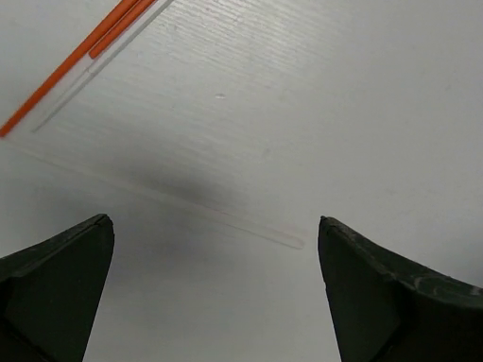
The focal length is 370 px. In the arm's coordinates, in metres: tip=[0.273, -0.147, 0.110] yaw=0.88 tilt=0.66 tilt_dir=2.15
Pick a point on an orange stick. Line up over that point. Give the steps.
Orange stick: at (94, 42)
Spot straight below the gripper: (185, 169)
Gap right in the image: about -0.050 m
Gap up in the image: about 0.078 m
Image right, in the arm's axes = (cos(yaw), sin(yaw)) = (cos(0.88), sin(0.88)) = (0.637, 0.771)
Image up, in the arm's axes = (-sin(yaw), cos(yaw)) = (-0.771, 0.637)
Move = gap right * image right + gap up * image up = -0.050 * (0.637, 0.771) + 0.078 * (-0.771, 0.637) = (-0.092, 0.011) m
Target = tip + move = (0.273, -0.147) + (-0.092, 0.011) = (0.181, -0.136) m
Distance to move = sqrt((-0.092)^2 + 0.011^2) = 0.093 m
Lined up to begin with (within 0.02 m)? 0.093 >= 0.02, so no
